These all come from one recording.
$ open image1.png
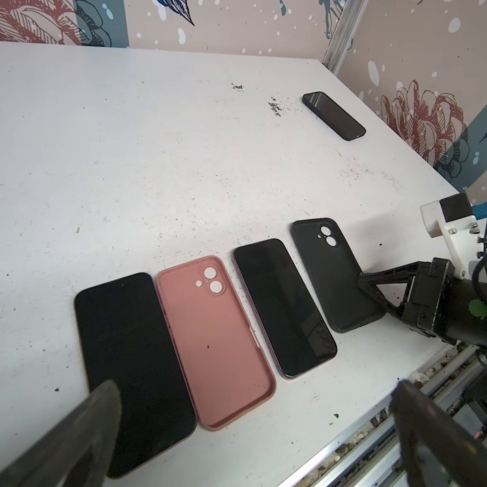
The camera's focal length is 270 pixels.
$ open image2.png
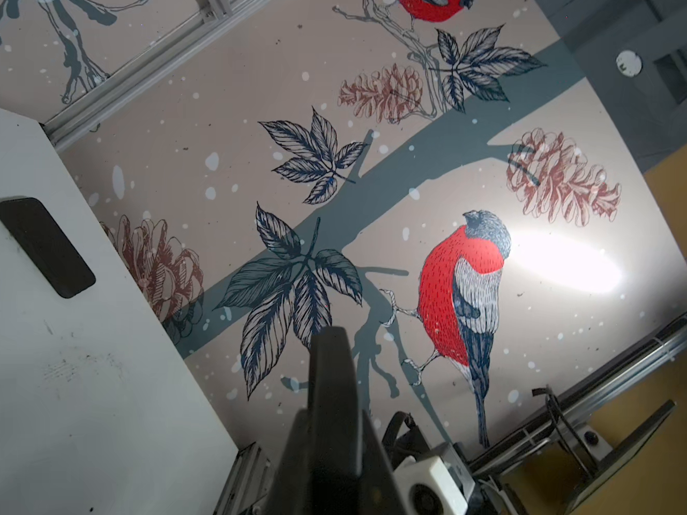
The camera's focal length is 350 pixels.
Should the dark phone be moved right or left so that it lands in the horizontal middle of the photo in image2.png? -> Right.
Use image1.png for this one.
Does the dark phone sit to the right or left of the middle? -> Left.
